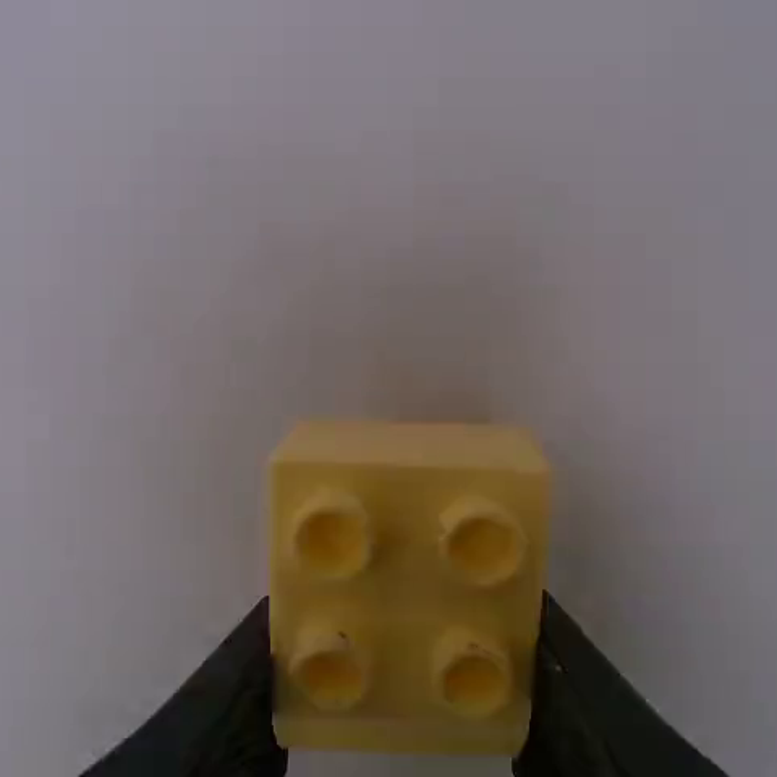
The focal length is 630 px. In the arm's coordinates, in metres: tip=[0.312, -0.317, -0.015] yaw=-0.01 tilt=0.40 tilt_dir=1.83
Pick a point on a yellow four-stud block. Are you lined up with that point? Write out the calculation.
Yellow four-stud block: pixel (407, 601)
Going straight down, the gripper lands at: (404, 624)
Gap right in the picture ≈ 0.003 m
Gap up in the picture ≈ 0.012 m
Picture right, in the arm's axes = (cos(yaw), sin(yaw)) = (cos(-0.01), sin(-0.01)) = (1.000, -0.010)
Picture up, in the arm's axes = (-sin(yaw), cos(yaw)) = (0.010, 1.000)
Move = gap right · picture right + gap up · picture up = 0.003 · (1.000, -0.010) + 0.012 · (0.010, 1.000) = (0.003, 0.012) m
New position = tip + move = (0.312, -0.317) + (0.003, 0.012) = (0.315, -0.305) m
Distance to move = √(0.003² + 0.012²) = 0.012 m
Lined up (within 0.02 m)? 0.012 < 0.02, so yes
